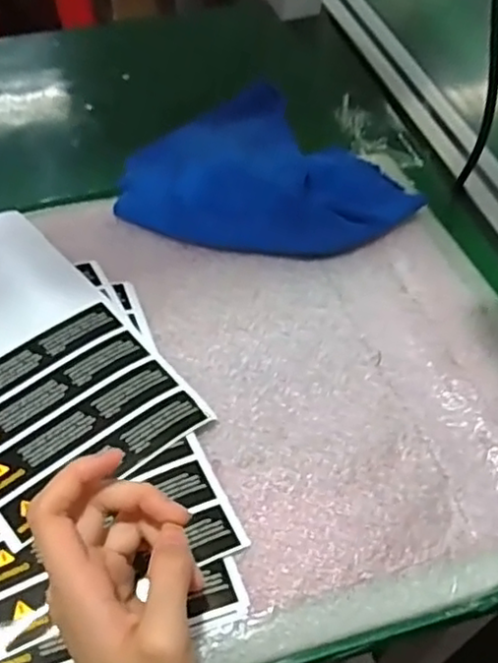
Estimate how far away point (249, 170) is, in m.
0.466
